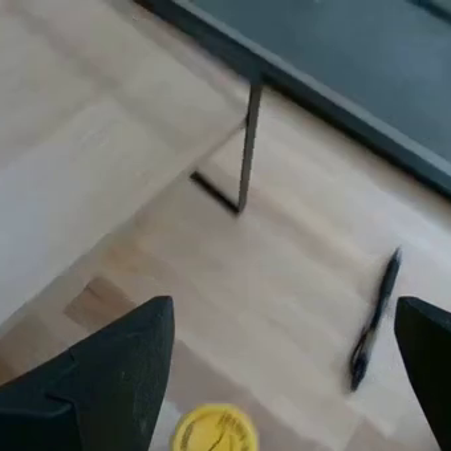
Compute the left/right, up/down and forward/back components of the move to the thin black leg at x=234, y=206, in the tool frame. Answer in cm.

2.4 to the left, 6.0 down and 30.9 forward

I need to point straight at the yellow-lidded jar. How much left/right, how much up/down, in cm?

2.8 to the left and 13.2 down

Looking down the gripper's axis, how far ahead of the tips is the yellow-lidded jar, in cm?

8.7

